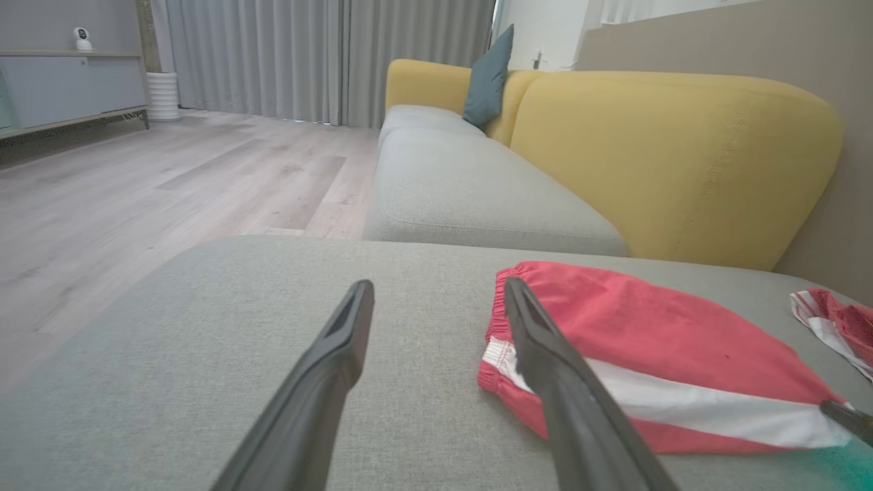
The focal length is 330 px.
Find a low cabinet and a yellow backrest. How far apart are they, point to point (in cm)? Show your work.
Low cabinet: at (69, 88), depth ~ 166.3 cm
Yellow backrest: at (668, 151), depth ~ 67.5 cm
Offset across the image ~ 255.8 cm
Depth offset = 166.3 - 67.5 = 98.8 cm
Distance = sqrt(offset across the image**2 + depth offset**2) = sqrt(255.8**2 + 98.8**2) = 274.2 cm
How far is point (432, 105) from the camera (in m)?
2.652
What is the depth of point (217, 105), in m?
3.272
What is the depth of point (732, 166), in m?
0.583
